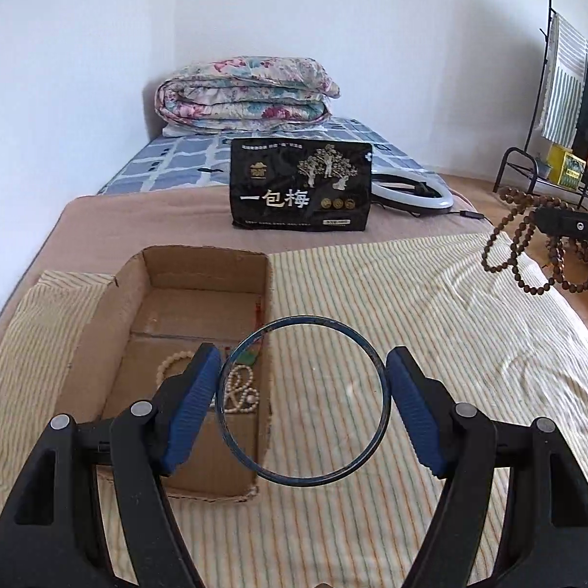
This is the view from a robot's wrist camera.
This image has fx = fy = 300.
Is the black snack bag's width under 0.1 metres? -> No.
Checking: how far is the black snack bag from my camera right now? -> ~0.470 metres.
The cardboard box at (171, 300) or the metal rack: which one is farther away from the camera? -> The metal rack.
